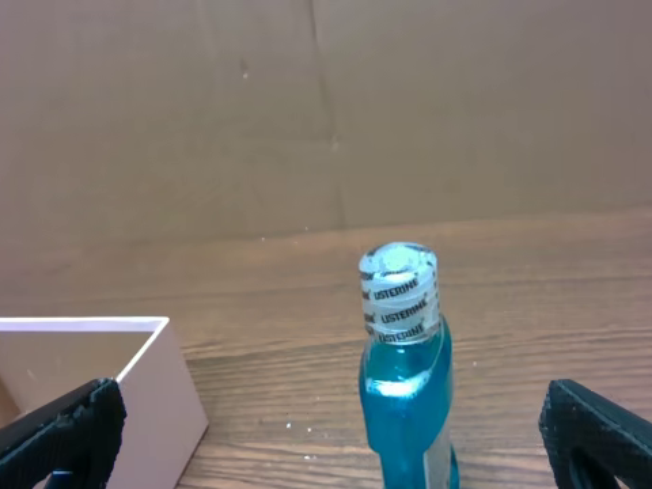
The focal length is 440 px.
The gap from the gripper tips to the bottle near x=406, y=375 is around 7.2 centimetres.
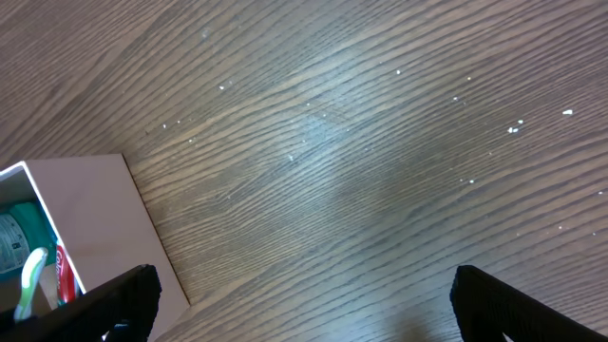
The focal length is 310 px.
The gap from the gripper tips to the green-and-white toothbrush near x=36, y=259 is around 23.9 centimetres.
